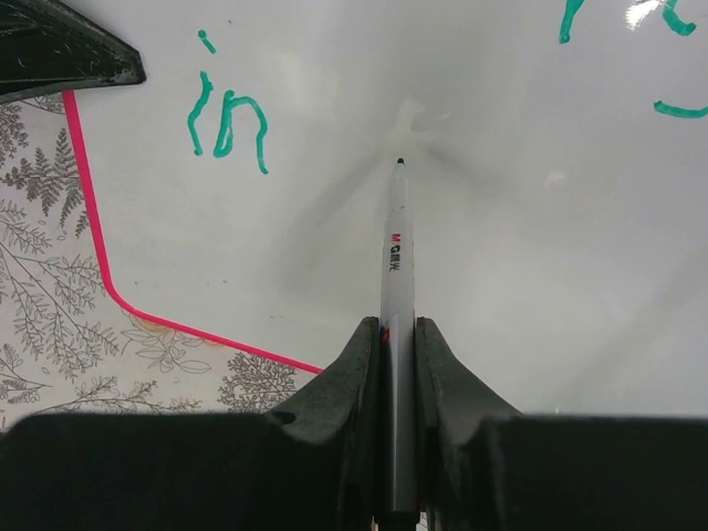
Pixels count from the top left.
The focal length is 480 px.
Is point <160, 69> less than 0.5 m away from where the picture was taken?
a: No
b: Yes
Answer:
b
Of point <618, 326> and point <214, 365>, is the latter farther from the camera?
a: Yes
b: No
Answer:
a
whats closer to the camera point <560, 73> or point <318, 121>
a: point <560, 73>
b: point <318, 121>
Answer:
a
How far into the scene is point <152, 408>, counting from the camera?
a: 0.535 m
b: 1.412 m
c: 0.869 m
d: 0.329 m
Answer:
d
